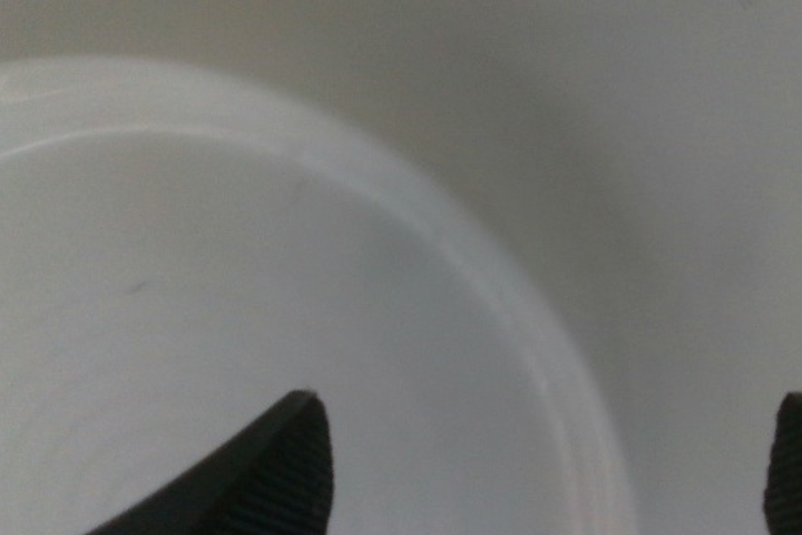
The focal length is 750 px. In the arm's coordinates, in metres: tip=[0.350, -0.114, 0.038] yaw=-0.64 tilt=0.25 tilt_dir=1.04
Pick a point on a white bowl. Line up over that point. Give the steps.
White bowl: pixel (229, 313)
Where the gripper would land: (543, 395)
Offset right in the image ≈ -0.064 m
Offset up in the image ≈ 0.015 m
Image right, in the arm's axes = (cos(yaw), sin(yaw)) = (cos(-0.64), sin(-0.64)) = (0.802, -0.597)
Image up, in the arm's axes = (-sin(yaw), cos(yaw)) = (0.597, 0.802)
Move = offset right × image right + offset up × image up = -0.064 × (0.802, -0.597) + 0.015 × (0.597, 0.802) = (-0.042, 0.050) m
Goal = tip + move = (0.350, -0.114) + (-0.042, 0.050) = (0.308, -0.064) m
Distance to move = √((-0.042)² + 0.050²) = 0.065 m
Lined up already (within 0.02 m)? 0.065 ≥ 0.02, so no
